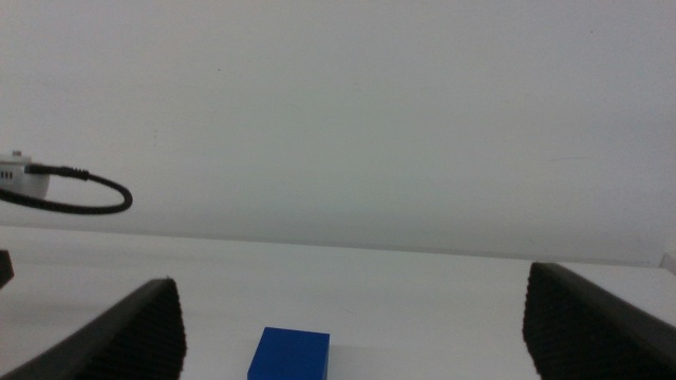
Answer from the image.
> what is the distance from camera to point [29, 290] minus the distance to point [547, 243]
Approximately -18.7cm.
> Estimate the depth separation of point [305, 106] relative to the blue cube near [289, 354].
Approximately 22.3cm.
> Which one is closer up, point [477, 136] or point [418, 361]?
Point [418, 361].
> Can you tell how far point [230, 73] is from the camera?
Approximately 57.8cm.
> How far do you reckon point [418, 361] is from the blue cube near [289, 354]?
Approximately 12.3cm.
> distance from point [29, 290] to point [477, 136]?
Approximately 52.9cm.
